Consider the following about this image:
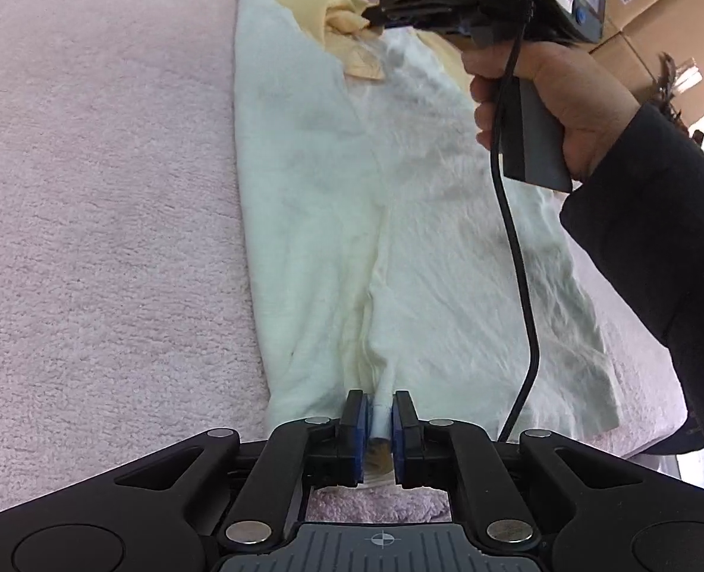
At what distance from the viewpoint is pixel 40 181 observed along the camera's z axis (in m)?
0.143

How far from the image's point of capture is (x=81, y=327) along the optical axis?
5.12 inches

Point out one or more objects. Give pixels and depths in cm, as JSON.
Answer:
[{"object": "pink towel", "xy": [64, 160], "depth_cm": 15.3}, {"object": "cream shirt", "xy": [421, 226], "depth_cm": 25.5}]

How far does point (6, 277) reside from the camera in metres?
0.122

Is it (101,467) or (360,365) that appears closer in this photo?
(101,467)

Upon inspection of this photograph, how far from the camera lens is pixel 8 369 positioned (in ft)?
0.360

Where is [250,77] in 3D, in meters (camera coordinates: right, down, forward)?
(-0.059, -0.120, 0.234)

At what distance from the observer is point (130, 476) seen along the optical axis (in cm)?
7.4

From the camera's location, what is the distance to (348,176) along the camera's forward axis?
0.780 ft

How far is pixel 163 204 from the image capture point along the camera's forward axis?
170mm

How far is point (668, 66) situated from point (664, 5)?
125 millimetres

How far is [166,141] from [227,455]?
15.3 cm

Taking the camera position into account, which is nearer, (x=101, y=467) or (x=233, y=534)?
(x=233, y=534)

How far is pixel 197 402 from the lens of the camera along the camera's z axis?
0.463 ft

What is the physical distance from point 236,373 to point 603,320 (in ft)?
1.091

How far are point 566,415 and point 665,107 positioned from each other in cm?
61.6

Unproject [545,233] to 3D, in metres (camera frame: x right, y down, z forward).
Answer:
(0.158, -0.043, 0.343)

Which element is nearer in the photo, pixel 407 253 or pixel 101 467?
pixel 101 467
